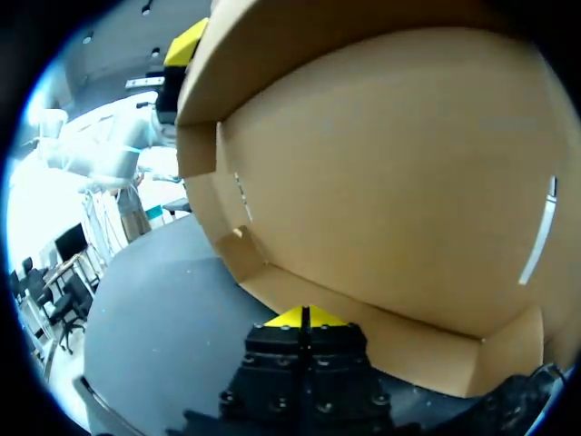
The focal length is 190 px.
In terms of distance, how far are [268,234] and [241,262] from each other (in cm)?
4.3

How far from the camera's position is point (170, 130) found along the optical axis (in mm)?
194

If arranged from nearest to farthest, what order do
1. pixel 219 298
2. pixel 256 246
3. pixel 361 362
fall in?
pixel 361 362
pixel 219 298
pixel 256 246

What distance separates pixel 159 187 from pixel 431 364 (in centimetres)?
262.1

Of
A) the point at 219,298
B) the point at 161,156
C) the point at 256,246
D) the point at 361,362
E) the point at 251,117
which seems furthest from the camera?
the point at 161,156

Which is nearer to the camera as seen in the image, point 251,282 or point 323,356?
point 323,356

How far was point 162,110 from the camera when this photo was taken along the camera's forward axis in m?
0.127

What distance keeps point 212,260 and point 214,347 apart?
0.142 meters

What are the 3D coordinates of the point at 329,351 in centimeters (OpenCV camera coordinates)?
(1.1, 5.0, 6.9)

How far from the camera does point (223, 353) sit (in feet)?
0.305

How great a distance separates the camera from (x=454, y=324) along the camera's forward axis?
7.0 cm

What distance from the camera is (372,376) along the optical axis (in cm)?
5.1

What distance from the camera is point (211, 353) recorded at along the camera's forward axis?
0.304 feet

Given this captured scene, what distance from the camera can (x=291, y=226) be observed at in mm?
125

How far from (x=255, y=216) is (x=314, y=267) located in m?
0.063

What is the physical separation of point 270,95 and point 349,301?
135 millimetres

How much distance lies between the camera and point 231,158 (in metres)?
0.133

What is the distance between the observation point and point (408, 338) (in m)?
0.078

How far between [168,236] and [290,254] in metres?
0.384

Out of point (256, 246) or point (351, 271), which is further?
point (256, 246)

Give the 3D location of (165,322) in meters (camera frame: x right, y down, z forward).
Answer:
(-0.118, 0.077, 0.117)

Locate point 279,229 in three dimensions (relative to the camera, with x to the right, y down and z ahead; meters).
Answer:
(-0.018, -0.003, 0.136)
